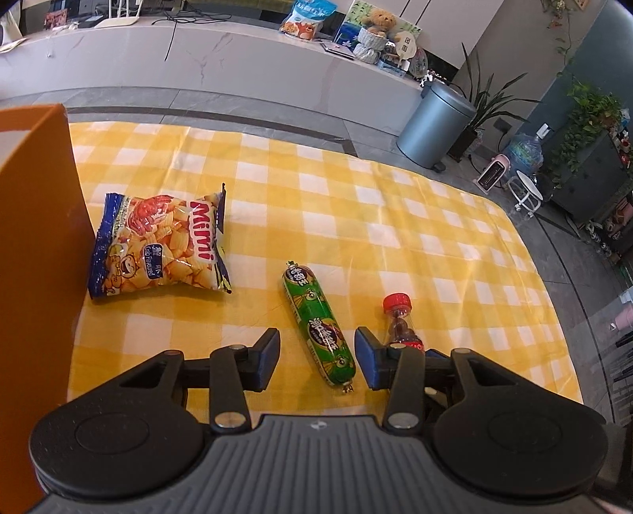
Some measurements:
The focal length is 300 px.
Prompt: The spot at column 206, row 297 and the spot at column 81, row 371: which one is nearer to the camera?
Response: the spot at column 81, row 371

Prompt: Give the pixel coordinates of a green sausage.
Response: column 318, row 325

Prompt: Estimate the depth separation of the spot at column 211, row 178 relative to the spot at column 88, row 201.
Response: 5.8 centimeters

